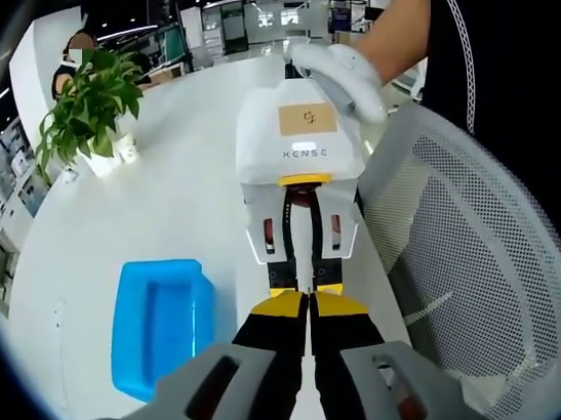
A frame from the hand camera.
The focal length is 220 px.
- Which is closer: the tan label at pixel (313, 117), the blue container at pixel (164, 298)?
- the tan label
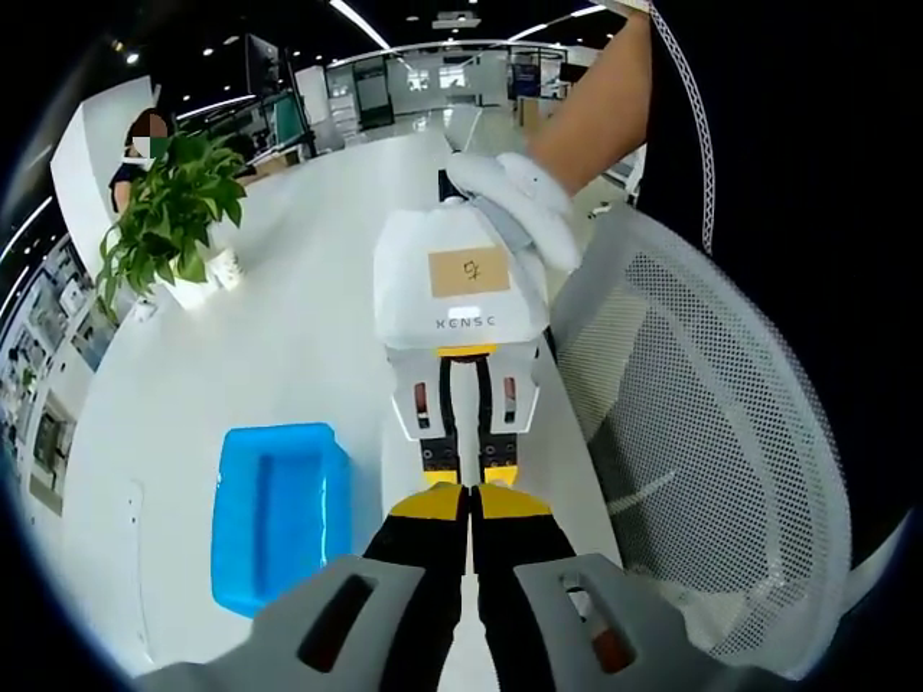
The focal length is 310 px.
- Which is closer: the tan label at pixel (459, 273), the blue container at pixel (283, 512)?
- the tan label
